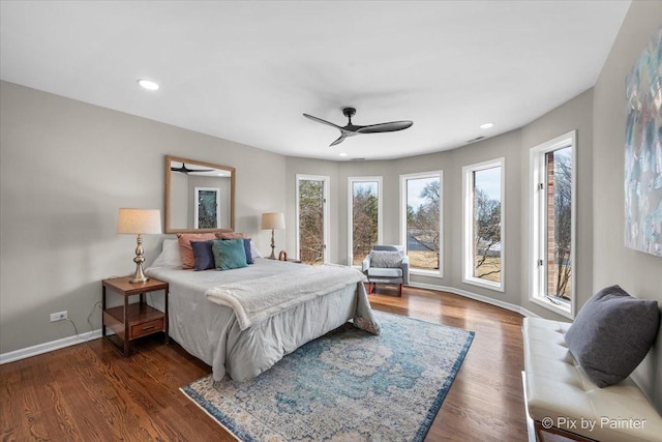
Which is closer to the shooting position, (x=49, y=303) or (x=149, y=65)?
(x=149, y=65)

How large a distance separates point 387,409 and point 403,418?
0.13 meters

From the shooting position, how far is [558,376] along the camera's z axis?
146 centimetres

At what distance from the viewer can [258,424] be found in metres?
1.72

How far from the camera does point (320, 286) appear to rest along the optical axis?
2.70 meters

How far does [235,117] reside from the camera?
10.9ft

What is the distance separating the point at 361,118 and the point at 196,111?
6.37ft

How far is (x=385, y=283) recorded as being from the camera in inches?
186

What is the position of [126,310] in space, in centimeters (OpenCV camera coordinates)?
(-188, 82, 251)

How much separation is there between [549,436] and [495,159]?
11.7ft

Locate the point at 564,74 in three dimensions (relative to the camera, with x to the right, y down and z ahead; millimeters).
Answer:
(2028, -1277, 2369)

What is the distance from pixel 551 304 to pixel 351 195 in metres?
3.72

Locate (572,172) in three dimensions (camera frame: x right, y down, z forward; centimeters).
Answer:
(257, -52, 290)

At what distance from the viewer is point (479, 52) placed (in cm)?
203

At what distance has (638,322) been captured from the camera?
1.32 m

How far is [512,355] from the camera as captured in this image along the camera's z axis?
262 centimetres

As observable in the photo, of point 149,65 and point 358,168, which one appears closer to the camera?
point 149,65

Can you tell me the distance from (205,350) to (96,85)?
2.63 metres

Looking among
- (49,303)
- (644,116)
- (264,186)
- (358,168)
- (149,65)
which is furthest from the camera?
(358,168)

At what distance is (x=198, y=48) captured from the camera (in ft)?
6.55

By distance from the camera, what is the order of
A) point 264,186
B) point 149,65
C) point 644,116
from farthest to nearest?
point 264,186 > point 149,65 > point 644,116

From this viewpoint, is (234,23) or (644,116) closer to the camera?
(644,116)

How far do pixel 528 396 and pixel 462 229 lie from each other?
146 inches
